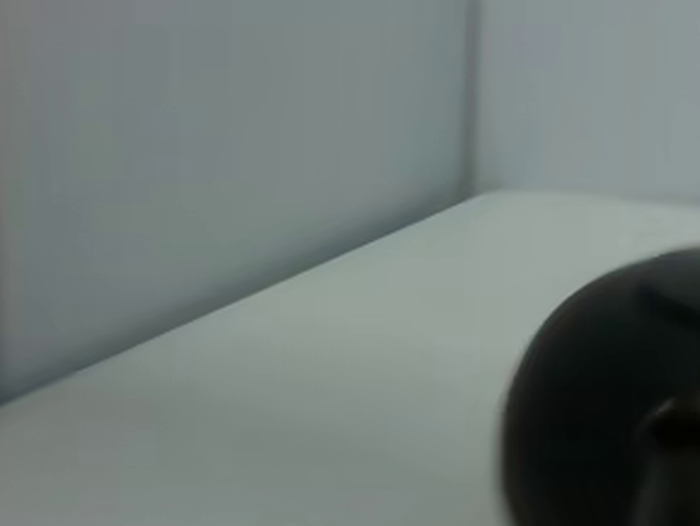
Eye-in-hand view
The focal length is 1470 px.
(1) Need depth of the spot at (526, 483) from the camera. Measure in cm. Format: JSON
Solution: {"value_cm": 35.0}
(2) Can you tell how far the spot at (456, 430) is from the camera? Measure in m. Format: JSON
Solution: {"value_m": 0.507}
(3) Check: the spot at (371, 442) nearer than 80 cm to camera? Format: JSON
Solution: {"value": true}
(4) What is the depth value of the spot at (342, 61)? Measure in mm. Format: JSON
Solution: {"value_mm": 719}
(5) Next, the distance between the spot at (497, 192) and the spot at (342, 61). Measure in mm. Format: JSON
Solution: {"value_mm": 180}
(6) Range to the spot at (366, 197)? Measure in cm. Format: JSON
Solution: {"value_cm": 76.3}
